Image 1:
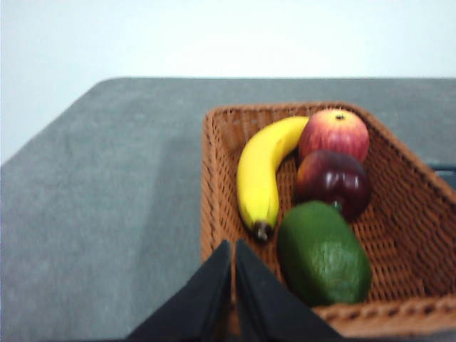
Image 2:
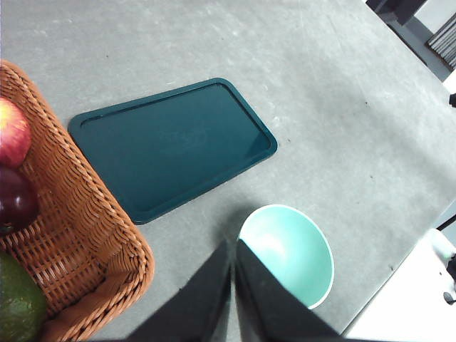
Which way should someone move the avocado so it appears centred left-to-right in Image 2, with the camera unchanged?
right
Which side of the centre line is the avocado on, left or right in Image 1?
right
